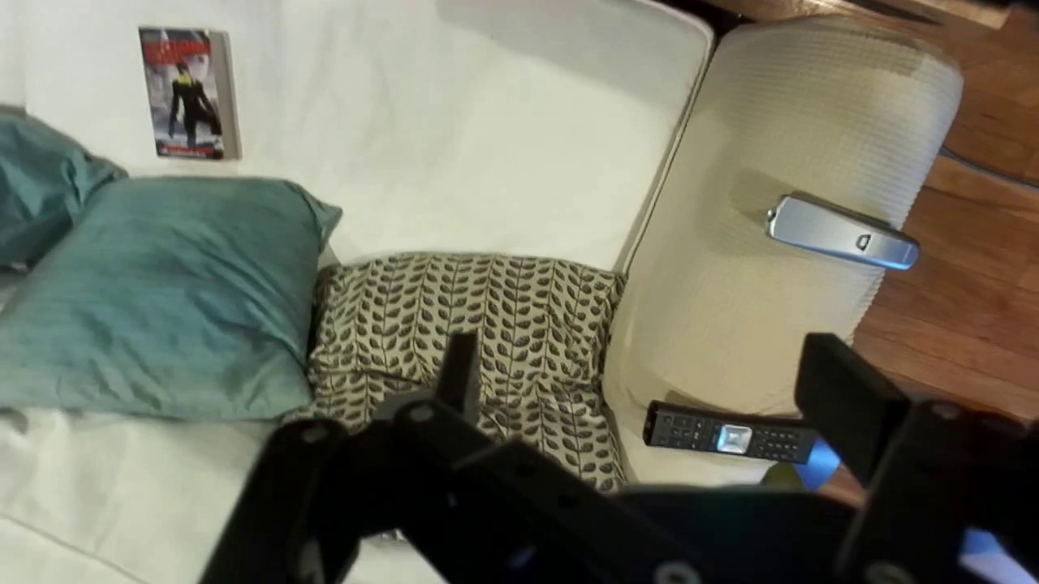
Prompt: From this photo, how wide is the grey remote seen at [842, 234]?
Response: Close to 4.7 cm.

Prompt: Need the closer of the leaf-patterned pillow seen at [488, 316] and the black remote seen at [730, 434] to the camera.
Response: the black remote

